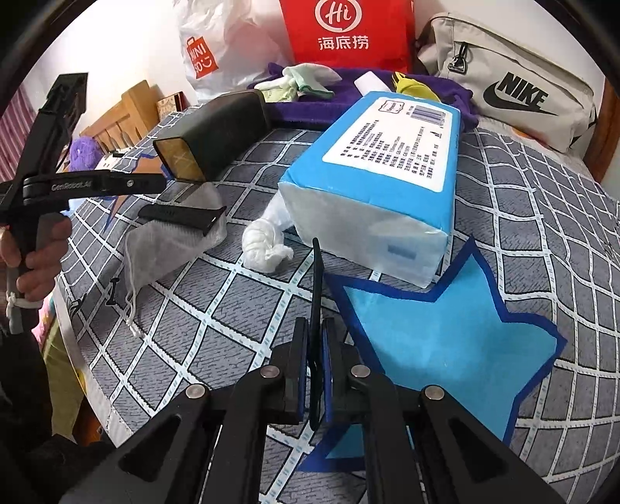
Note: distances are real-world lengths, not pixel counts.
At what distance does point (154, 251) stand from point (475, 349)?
25.1cm

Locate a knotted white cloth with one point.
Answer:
(263, 244)

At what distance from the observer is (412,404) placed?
6.3 centimetres

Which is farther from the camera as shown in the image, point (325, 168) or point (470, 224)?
point (470, 224)

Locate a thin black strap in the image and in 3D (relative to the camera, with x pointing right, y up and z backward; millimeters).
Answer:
(316, 279), at (1, -9, -132)

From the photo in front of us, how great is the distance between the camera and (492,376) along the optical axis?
90 millimetres

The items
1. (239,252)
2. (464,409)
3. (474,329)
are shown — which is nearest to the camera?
(464,409)

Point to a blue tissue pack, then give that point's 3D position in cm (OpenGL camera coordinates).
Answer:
(380, 174), at (3.1, 4.3, -10.6)

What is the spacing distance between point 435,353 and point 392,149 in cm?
11.2

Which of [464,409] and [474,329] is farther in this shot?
[474,329]

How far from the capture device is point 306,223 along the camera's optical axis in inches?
5.36

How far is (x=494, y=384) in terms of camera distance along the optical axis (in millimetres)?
87

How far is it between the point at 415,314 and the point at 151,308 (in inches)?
7.21

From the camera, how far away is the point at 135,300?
5.99 inches

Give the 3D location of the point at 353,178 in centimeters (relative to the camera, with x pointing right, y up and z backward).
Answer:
(1.8, 4.0, -10.7)

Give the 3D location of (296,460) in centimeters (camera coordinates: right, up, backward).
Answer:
(-0.9, -9.9, -9.0)

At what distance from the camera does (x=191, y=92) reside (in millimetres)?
609

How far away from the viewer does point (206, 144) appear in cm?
19.6

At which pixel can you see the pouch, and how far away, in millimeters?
(167,248), 177 millimeters

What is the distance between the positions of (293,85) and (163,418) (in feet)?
1.229

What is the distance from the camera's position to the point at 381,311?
12.5 cm
